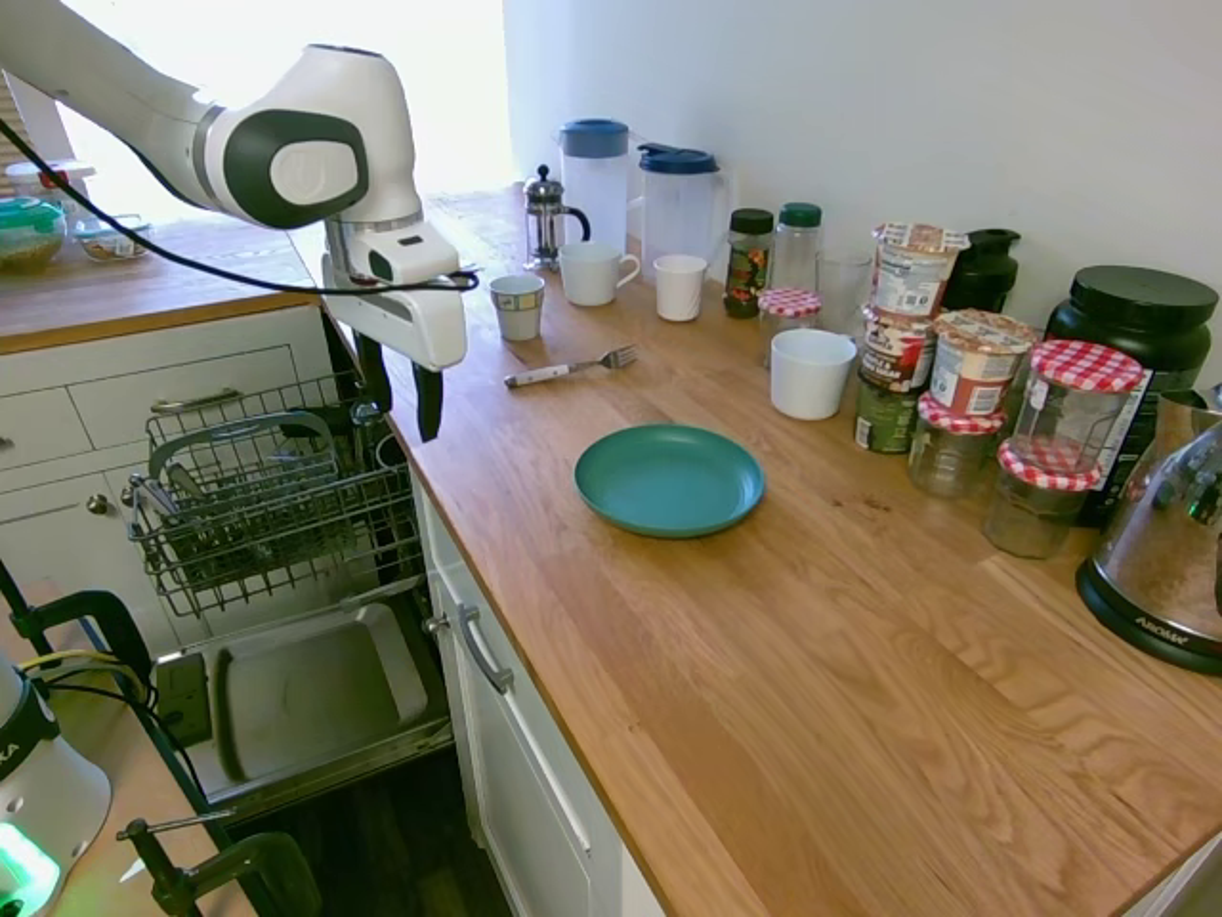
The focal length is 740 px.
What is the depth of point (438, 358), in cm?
65.5
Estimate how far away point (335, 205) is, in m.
0.579
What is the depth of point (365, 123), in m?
0.591
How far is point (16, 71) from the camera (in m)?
0.498
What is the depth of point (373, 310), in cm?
70.1
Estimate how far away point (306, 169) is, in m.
0.553
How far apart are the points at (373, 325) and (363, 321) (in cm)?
1.8
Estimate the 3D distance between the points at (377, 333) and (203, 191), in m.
0.187
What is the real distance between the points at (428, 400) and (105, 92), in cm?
33.6
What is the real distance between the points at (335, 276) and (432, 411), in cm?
16.7
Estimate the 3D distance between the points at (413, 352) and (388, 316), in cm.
4.4
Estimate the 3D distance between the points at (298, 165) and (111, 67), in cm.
15.0
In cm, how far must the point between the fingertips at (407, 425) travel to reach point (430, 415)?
6.2
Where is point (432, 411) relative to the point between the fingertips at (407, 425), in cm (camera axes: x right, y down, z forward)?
3.8, -1.1, -5.1
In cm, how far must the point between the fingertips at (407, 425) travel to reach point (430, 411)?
6.5
